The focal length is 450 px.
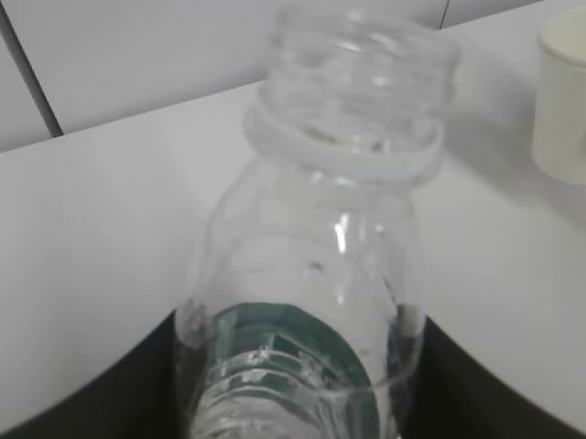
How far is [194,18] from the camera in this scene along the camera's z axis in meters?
0.344

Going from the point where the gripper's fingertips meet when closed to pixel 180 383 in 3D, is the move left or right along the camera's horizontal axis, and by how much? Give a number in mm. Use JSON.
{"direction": "left", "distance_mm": 26}

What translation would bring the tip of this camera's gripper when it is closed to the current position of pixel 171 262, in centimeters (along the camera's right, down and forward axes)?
(-8.1, 0.6, 17.2)

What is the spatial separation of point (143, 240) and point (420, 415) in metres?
0.244

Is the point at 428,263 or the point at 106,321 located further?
the point at 428,263

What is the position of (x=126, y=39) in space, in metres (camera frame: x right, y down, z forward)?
(-0.121, -0.120, 0.331)

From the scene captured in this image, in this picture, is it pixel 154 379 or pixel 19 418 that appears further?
pixel 19 418

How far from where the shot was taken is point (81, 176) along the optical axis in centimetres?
33.7

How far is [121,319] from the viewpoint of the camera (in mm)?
266

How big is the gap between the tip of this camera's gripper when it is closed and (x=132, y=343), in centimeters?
17.1

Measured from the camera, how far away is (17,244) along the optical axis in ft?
0.971

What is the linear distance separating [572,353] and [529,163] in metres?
0.162

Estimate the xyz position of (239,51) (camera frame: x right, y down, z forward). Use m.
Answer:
(-0.046, -0.131, 0.386)

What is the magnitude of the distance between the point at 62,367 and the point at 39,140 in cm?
19.4

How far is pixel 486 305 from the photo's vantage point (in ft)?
0.929

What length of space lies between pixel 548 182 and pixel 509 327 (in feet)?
0.466

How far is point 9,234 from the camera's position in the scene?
0.301 meters

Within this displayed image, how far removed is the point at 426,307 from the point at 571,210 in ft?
0.489

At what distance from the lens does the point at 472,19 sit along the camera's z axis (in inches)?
19.65

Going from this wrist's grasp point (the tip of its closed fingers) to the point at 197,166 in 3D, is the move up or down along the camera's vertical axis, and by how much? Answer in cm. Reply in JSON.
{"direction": "up", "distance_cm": 6.1}

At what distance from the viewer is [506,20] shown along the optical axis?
0.525 m

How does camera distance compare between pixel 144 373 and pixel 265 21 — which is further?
pixel 265 21

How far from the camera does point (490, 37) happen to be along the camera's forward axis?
49.8cm

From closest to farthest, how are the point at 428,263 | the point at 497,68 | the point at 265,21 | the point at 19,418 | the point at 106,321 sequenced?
the point at 19,418 < the point at 106,321 < the point at 428,263 < the point at 265,21 < the point at 497,68

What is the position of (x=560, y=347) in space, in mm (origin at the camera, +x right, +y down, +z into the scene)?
(157, 84, 267)

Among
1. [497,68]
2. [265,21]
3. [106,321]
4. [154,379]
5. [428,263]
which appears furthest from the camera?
[497,68]

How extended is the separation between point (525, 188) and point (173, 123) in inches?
11.31
